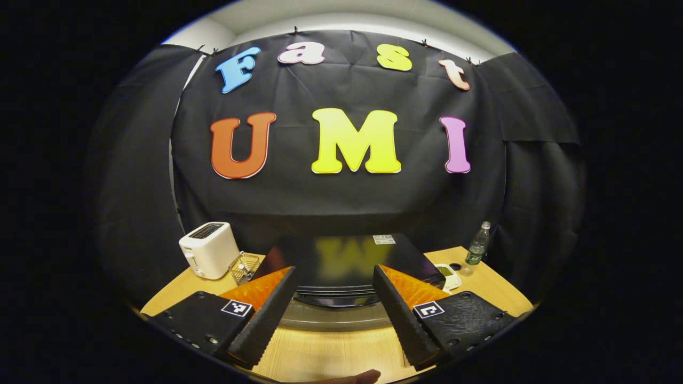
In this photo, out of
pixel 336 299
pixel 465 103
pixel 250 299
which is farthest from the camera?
pixel 465 103

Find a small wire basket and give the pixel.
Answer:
[244,266]

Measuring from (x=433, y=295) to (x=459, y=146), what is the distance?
29.39 inches

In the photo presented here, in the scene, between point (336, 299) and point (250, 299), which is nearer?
point (250, 299)

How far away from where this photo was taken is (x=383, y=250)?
0.311 metres

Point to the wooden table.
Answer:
(325, 354)

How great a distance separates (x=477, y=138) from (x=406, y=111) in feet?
1.297

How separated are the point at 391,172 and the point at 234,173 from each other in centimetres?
58.3

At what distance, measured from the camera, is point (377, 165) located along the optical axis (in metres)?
0.584

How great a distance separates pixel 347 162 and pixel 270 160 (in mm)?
271

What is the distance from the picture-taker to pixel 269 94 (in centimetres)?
50.9

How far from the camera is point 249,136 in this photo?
532 millimetres

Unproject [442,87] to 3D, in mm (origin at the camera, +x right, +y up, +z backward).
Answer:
(501, 603, -547)

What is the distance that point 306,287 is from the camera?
19.9 cm

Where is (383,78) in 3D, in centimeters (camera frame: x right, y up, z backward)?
(18.4, 55.9, -53.0)

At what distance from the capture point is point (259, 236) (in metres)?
0.591

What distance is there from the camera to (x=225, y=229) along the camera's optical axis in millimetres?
462

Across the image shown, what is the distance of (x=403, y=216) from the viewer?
611 millimetres

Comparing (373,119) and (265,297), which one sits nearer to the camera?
(265,297)
